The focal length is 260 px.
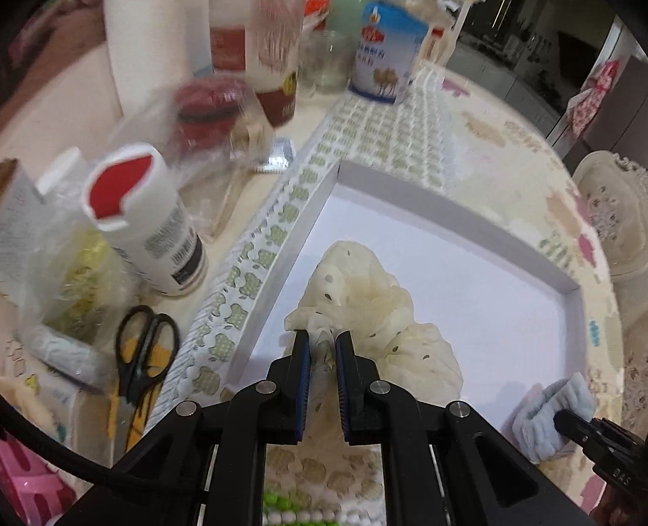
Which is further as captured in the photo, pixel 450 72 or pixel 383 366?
pixel 450 72

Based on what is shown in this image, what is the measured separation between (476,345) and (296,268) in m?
0.166

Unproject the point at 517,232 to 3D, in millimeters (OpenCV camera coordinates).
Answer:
(249, -42, 264)

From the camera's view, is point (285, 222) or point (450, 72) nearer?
point (285, 222)

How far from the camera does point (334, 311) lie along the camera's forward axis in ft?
0.387

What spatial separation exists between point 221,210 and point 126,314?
12.0cm

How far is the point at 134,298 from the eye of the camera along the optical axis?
0.158 meters

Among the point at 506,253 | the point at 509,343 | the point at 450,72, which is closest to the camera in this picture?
the point at 509,343

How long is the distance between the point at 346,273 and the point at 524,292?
229mm

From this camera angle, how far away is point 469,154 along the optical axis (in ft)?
1.075

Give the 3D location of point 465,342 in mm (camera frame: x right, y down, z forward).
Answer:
(118, 66, 185)

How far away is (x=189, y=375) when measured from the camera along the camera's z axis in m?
0.145

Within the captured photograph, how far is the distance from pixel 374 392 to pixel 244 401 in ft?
0.133

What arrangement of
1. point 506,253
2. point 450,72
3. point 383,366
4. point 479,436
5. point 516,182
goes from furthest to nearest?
point 450,72
point 516,182
point 506,253
point 383,366
point 479,436

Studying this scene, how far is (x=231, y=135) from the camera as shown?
0.199m

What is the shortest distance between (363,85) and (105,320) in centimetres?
44.9

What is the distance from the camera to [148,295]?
165 millimetres

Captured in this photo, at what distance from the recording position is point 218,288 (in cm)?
18.3

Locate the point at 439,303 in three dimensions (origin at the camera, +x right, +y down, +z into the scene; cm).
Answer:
(9.7, 3.4, 20.0)

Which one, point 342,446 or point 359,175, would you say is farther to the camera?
point 359,175

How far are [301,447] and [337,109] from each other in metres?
0.396

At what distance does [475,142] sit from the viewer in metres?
0.355

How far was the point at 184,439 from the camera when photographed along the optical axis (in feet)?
0.166
